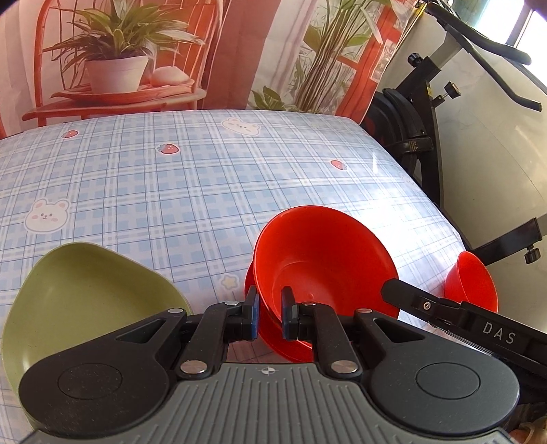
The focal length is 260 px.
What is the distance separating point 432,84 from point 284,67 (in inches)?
21.04

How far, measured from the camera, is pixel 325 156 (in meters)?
0.414

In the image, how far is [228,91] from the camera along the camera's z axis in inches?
21.92

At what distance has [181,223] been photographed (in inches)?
10.23

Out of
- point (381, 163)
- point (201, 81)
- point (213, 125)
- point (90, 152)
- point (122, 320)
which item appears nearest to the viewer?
point (122, 320)

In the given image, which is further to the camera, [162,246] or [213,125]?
[213,125]

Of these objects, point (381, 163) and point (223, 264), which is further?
point (381, 163)

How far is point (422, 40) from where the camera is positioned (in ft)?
2.380

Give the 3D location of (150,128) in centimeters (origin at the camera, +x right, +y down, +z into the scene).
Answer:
(-18.2, -15.9, 34.4)

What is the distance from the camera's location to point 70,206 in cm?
22.7

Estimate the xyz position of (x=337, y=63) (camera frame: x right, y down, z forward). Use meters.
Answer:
(0.185, -0.450, 0.560)

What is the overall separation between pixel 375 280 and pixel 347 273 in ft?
0.080

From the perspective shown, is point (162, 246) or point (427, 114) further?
point (427, 114)

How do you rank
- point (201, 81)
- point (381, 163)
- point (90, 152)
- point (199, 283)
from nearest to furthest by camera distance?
point (199, 283) < point (90, 152) < point (381, 163) < point (201, 81)

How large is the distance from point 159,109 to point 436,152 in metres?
0.779

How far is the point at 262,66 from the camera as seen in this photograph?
0.524 m

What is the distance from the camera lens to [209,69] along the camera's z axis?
1.604 feet

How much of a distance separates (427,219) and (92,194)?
1.705ft

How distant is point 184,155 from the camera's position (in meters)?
0.324

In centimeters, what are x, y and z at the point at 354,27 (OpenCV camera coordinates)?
(21.8, -51.8, 46.7)

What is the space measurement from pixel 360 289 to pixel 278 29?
56.7cm

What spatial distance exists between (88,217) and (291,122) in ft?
1.277

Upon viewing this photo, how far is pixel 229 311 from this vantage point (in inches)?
3.94
